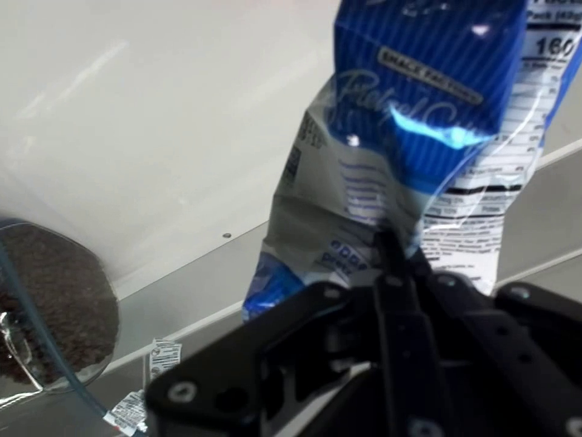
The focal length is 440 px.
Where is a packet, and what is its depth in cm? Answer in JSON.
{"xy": [418, 146], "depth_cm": 12.3}
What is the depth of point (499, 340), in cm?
9.3
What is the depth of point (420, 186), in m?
0.127
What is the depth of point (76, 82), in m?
0.402
